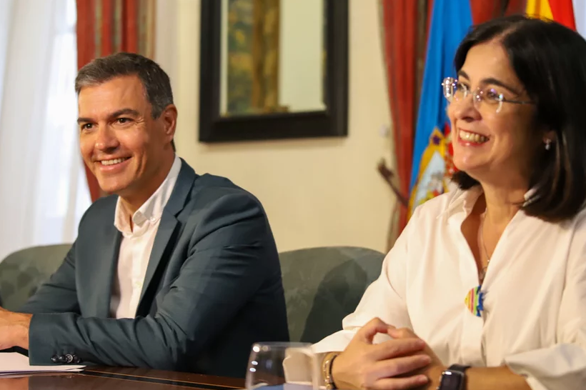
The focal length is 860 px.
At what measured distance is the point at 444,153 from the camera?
10.9 feet

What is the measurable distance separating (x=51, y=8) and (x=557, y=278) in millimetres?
3911

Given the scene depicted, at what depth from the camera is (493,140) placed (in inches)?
68.2

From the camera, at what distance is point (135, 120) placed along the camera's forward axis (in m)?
2.48

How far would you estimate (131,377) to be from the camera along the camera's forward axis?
1.77 meters

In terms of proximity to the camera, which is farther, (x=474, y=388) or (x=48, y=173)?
(x=48, y=173)

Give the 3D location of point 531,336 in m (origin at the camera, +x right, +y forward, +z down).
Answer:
(0.45, 1.62, 0.27)

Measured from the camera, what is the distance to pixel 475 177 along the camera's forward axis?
5.92ft

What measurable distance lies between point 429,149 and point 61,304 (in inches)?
60.7

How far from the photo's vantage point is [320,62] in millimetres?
3926

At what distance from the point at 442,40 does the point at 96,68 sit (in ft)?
4.80

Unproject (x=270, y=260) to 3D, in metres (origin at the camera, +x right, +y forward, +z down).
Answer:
(-0.06, 2.31, 0.18)

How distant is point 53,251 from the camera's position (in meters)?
3.70

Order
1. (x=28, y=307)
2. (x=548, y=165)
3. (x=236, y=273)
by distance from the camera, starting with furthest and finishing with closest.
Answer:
1. (x=28, y=307)
2. (x=236, y=273)
3. (x=548, y=165)

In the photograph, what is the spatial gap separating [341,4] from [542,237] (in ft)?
7.88

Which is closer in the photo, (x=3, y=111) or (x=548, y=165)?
(x=548, y=165)

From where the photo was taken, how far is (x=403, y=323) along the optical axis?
189 cm

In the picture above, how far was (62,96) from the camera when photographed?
4.81 meters

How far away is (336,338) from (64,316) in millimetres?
655

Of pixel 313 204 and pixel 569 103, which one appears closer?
pixel 569 103

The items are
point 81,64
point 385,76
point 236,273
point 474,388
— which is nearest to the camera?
point 474,388

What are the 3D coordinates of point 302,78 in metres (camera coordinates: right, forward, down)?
(0.04, 3.97, -0.54)

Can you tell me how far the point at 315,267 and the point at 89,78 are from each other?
88 centimetres
